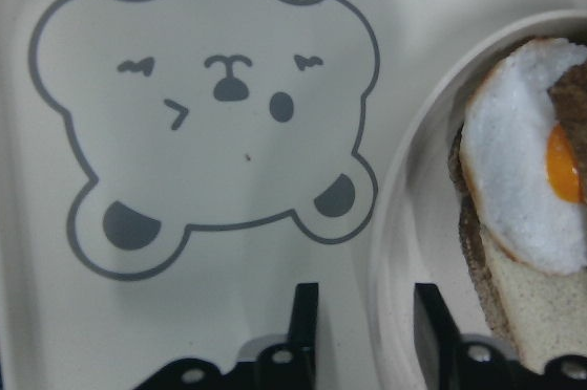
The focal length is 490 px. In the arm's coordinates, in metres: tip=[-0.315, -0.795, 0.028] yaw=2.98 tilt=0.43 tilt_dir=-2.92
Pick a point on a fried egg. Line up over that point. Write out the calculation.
Fried egg: pixel (515, 170)
Going straight down, the gripper lands at: (337, 296)
Gap right in the image ≈ 0.058 m
Gap up in the image ≈ 0.046 m
Image right, in the arm's axes = (cos(yaw), sin(yaw)) = (cos(2.98), sin(2.98)) = (-0.987, 0.161)
Image up, in the arm's axes = (-sin(yaw), cos(yaw)) = (-0.161, -0.987)
Move = gap right · image right + gap up · image up = 0.058 · (-0.987, 0.161) + 0.046 · (-0.161, -0.987) = (-0.065, -0.036) m
New position = tip + move = (-0.315, -0.795) + (-0.065, -0.036) = (-0.380, -0.831) m
Distance to move = √((-0.065)² + (-0.036)²) = 0.074 m
Lined up before moving (within 0.02 m)? 0.074 ≥ 0.02, so no
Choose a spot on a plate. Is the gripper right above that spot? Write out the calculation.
Plate: pixel (405, 201)
Going straight down, the gripper lands at: (337, 296)
Gap right in the image ≈ 0.027 m
Gap up in the image ≈ 0.035 m
Image right, in the arm's axes = (cos(yaw), sin(yaw)) = (cos(2.98), sin(2.98)) = (-0.987, 0.161)
Image up, in the arm's axes = (-sin(yaw), cos(yaw)) = (-0.161, -0.987)
Move = gap right · image right + gap up · image up = 0.027 · (-0.987, 0.161) + 0.035 · (-0.161, -0.987) = (-0.032, -0.030) m
New position = tip + move = (-0.315, -0.795) + (-0.032, -0.030) = (-0.347, -0.825) m
Distance to move = √((-0.032)² + (-0.030)²) = 0.044 m
Lined up (within 0.02 m)? 0.044 ≥ 0.02, so no
